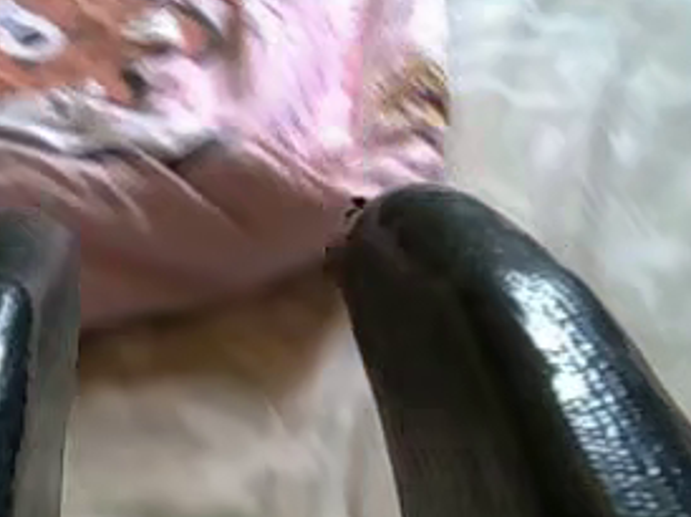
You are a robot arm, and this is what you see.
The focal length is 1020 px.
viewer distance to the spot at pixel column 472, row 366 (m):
0.070
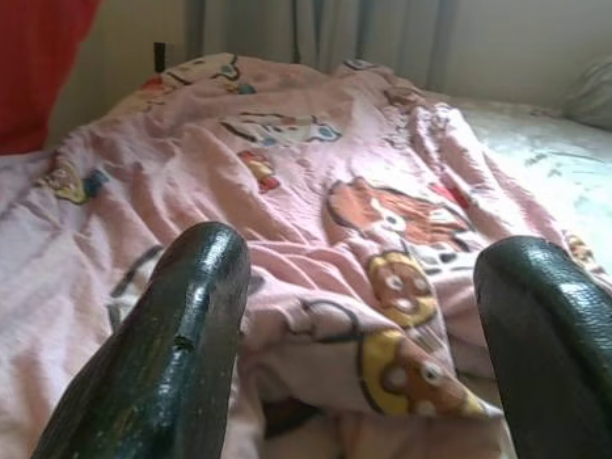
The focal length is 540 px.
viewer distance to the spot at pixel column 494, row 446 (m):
0.302
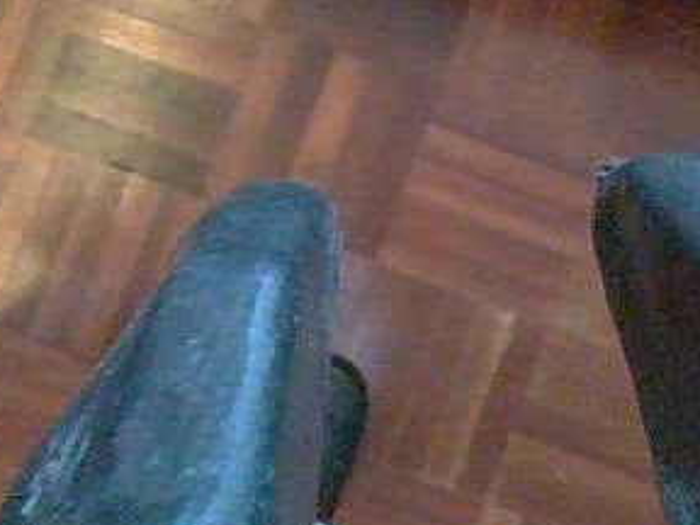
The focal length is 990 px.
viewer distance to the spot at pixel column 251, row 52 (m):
0.686
